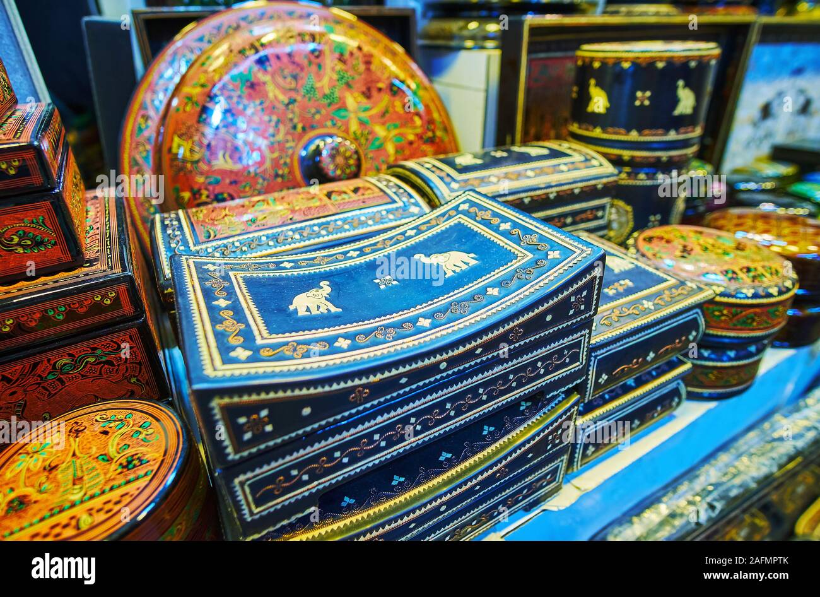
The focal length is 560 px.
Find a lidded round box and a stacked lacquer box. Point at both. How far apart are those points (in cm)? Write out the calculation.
Lidded round box: at (295, 108), depth: about 51.1 cm
Stacked lacquer box: at (643, 121), depth: about 56.0 cm
Difference across the image: about 34.0 cm
Depth difference = 56.0 - 51.1 = 4.9 cm
Straight-line distance = sqrt(difference across the image^2 + depth difference^2) = sqrt(34.0^2 + 4.9^2) = 34.4 cm
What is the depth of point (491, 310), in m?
0.297
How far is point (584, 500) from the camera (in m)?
0.418
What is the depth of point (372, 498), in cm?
31.5
